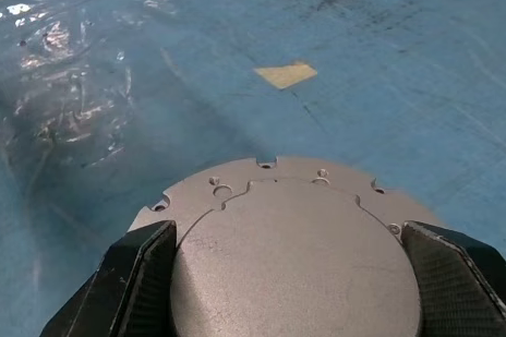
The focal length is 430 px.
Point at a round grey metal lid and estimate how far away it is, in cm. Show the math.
Location: (294, 298)
Edges: (177, 334), (401, 248)
Size in pixels = √((401 − 177)² + (334 − 248)²) = 240 px
Real size ≈ 5.2 cm
Depth = focal length × real size / size in pixels = 430 × 5.2 / 240 = 9.3 cm
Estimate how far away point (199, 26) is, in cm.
29.4
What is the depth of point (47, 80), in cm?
27.8
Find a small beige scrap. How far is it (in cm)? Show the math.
Location: (280, 76)
Edges: (264, 79), (316, 70)
Size in pixels = √((316 − 264)² + (79 − 70)²) = 53 px
Real size ≈ 2.8 cm
Depth = focal length × real size / size in pixels = 430 × 2.8 / 53 = 22.7 cm
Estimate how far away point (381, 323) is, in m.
0.08
